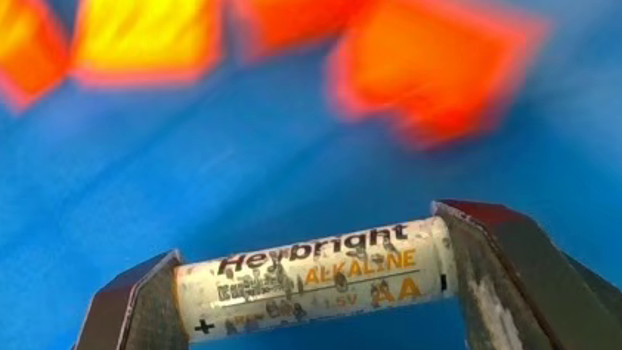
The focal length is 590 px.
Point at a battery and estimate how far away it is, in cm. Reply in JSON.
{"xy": [315, 279], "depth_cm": 9.6}
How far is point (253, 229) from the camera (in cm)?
13.0
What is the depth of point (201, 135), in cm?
13.9
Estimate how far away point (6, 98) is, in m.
0.154
